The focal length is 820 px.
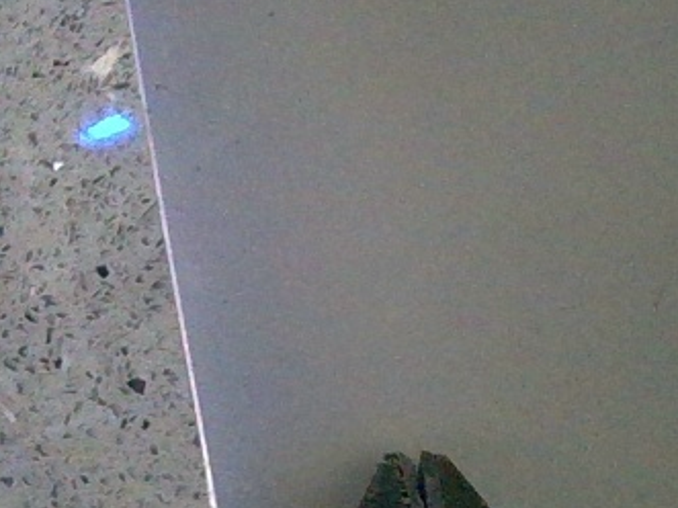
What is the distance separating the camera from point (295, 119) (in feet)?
0.445

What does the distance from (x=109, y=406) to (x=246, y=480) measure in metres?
0.046

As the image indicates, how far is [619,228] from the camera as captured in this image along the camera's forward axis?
119 mm

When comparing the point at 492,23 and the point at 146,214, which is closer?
the point at 492,23

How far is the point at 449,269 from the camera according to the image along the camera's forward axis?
11.6 centimetres

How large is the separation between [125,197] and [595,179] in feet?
0.313

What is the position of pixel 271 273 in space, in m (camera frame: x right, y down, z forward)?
(-0.011, 0.003, 0.130)

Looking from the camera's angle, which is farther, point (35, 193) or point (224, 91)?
point (35, 193)

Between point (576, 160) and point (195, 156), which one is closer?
point (576, 160)

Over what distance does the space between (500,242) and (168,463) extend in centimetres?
7.8

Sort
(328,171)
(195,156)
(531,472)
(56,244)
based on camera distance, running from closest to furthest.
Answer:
(531,472), (328,171), (195,156), (56,244)

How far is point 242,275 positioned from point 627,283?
6.0 centimetres

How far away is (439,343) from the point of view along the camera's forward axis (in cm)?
11.3

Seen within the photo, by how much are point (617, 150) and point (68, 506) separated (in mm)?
119

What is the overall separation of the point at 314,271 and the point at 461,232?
23mm

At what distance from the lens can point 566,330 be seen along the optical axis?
0.372 ft

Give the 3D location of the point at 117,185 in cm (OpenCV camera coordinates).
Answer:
(-4.6, -1.4, 17.1)

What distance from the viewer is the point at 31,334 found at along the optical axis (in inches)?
6.52

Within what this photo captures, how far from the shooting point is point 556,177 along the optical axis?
121 mm

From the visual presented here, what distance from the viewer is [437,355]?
0.368 feet

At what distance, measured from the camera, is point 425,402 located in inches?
4.35

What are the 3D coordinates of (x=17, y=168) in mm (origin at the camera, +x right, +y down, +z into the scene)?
(-69, -18, 176)

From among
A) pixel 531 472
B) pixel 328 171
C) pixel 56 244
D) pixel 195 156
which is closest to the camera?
pixel 531 472
